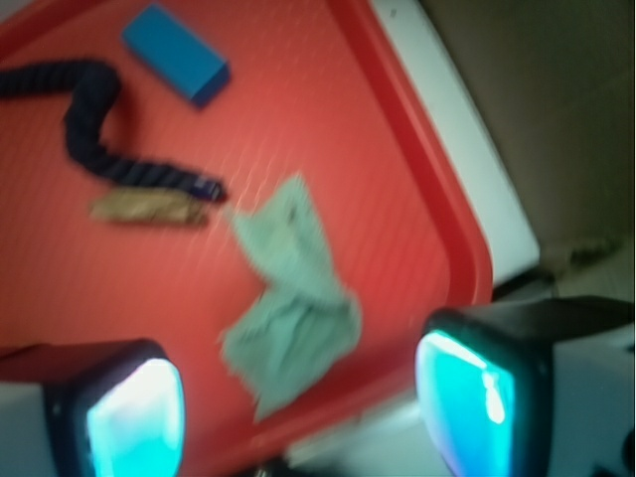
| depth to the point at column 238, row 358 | 183 mm |
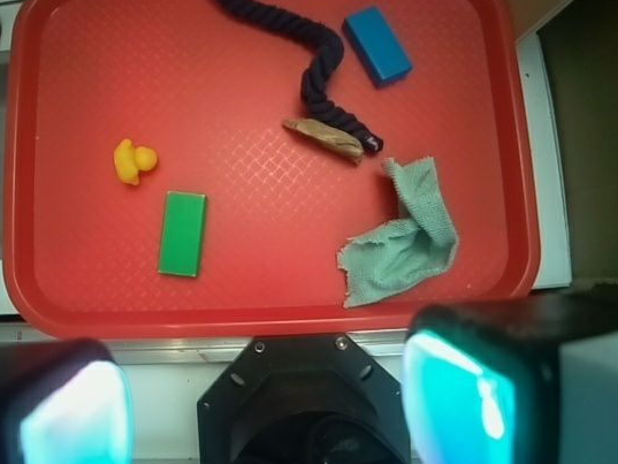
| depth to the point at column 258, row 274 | 297 mm |
